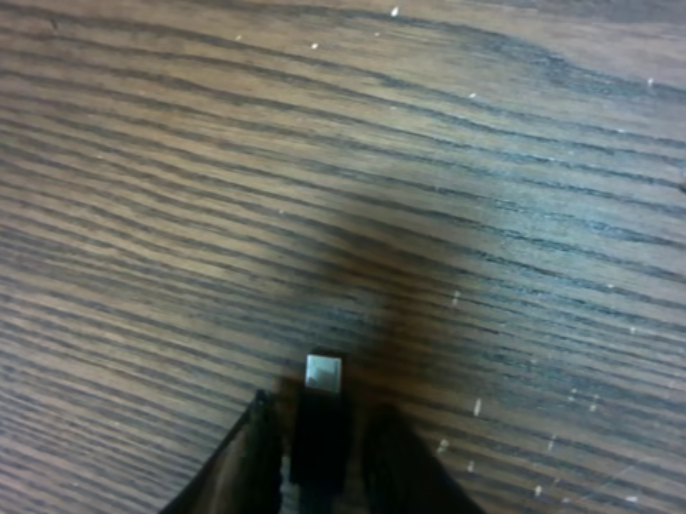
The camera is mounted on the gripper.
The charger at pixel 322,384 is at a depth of 9.9 cm.
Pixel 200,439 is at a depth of 10.6 cm.
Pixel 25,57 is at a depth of 12.1 cm.
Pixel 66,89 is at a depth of 11.8 cm.
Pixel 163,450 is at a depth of 10.7 cm.
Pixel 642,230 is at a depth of 9.3 cm.
